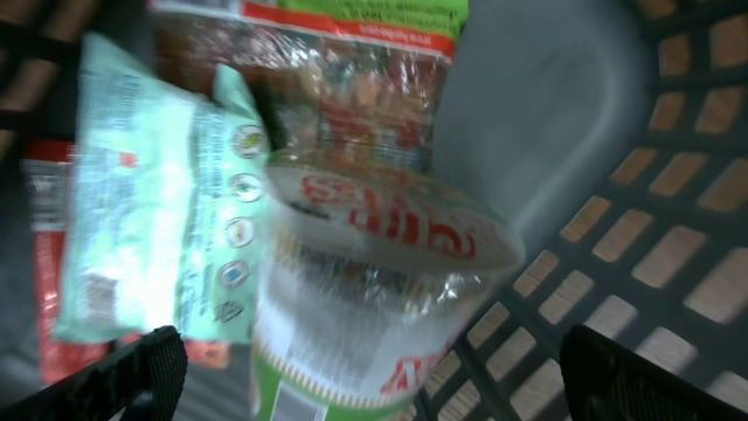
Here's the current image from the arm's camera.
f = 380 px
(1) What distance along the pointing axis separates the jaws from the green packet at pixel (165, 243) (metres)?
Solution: Around 0.05 metres forward.
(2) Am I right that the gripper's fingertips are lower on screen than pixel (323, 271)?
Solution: Yes.
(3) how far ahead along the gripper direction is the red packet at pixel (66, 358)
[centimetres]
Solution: 7 centimetres or so.
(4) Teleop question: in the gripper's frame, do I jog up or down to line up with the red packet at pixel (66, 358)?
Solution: The gripper should go down.
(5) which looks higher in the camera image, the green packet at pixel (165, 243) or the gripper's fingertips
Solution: In the camera image, the green packet at pixel (165, 243) appears higher than the gripper's fingertips.
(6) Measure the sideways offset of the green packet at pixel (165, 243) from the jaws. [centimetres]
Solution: Should be 8 centimetres left.
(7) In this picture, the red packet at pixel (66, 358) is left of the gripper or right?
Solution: Going by the photo, left.
